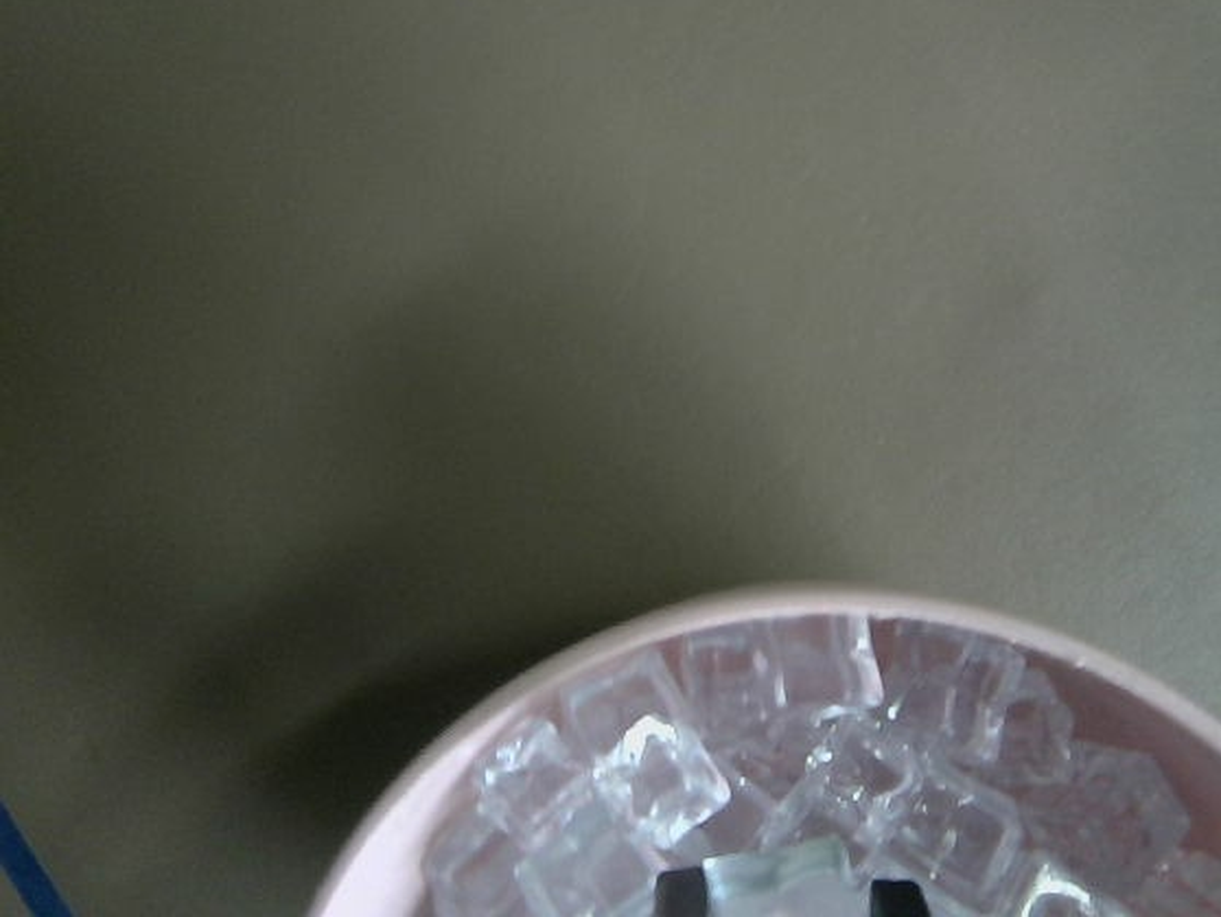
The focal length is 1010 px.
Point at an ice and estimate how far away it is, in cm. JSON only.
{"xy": [1110, 819], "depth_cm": 21.0}
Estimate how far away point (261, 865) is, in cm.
27.3
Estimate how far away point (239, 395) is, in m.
0.269
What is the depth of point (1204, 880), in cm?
20.4
